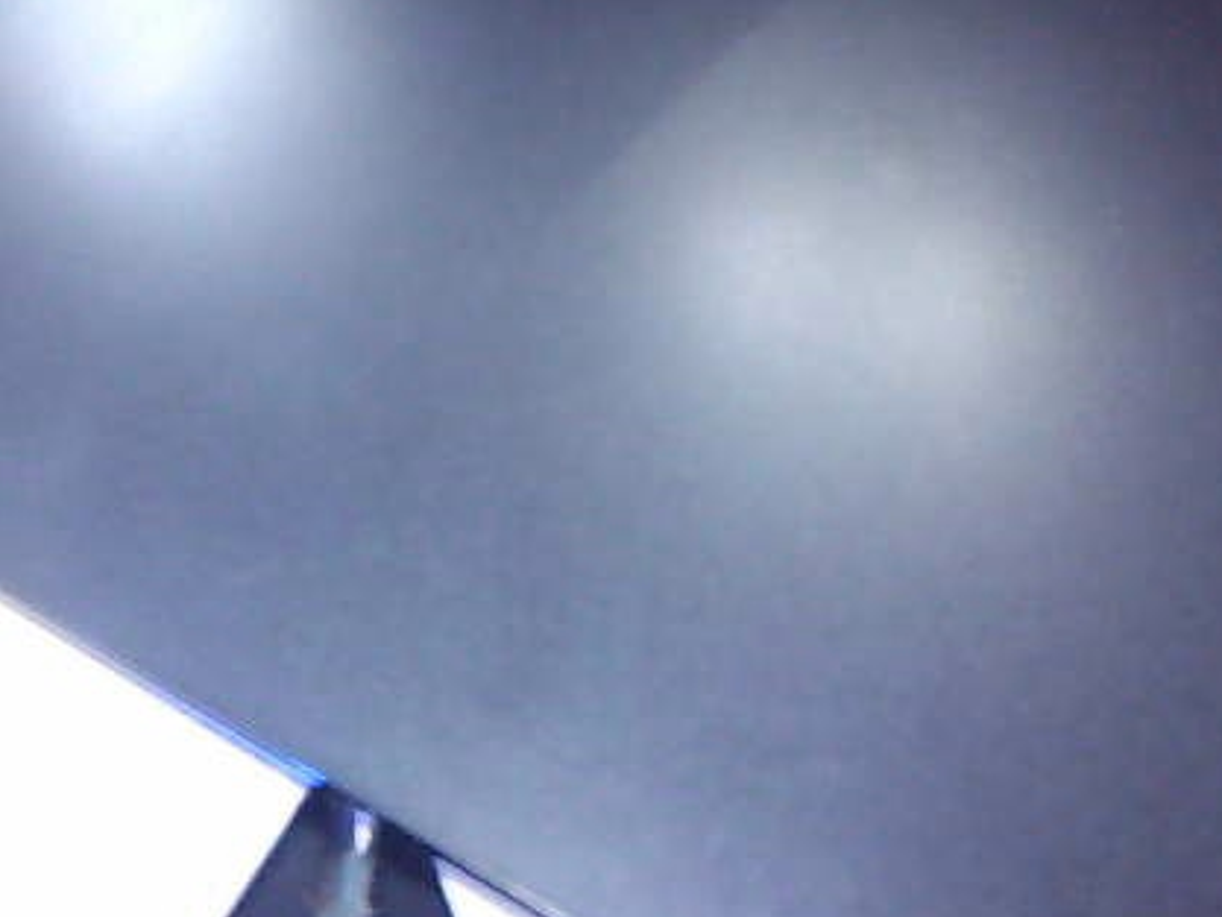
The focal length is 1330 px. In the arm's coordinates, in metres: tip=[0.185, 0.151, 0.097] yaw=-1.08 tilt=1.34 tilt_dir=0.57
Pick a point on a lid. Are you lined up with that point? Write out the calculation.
Lid: at (701, 303)
Going straight down, the gripper lands at: (358, 786)
Offset right in the image ≈ 0.030 m
Offset up in the image ≈ 0.036 m
Image right, in the arm's axes = (cos(yaw), sin(yaw)) = (cos(-1.08), sin(-1.08)) = (0.471, -0.882)
Image up, in the arm's axes = (-sin(yaw), cos(yaw)) = (0.882, 0.471)
Move = offset right × image right + offset up × image up = 0.030 × (0.471, -0.882) + 0.036 × (0.882, 0.471) = (0.046, -0.010) m
Target = tip + move = (0.185, 0.151) + (0.046, -0.010) = (0.231, 0.141) m
Distance to move = √(0.046² + (-0.010)²) = 0.047 m
Lined up (within 0.02 m)? 0.047 ≥ 0.02, so no
